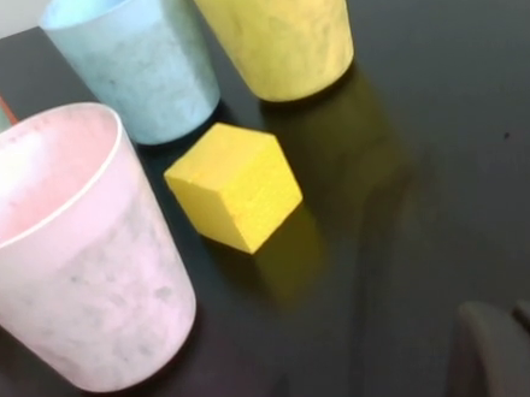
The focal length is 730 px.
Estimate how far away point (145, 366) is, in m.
0.26
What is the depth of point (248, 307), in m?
0.28
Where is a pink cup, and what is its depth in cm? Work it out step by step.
Location: (59, 247)
Edge pixels: (5, 328), (143, 170)
Size in pixels = √((143 − 5)² + (328 − 170)²) = 210 px
Physical size ≈ 6.7 cm
Distance from the camera = focal length × physical size ÷ size in pixels = 730 × 6.7 ÷ 210 = 23.3 cm
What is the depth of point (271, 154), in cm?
29.5
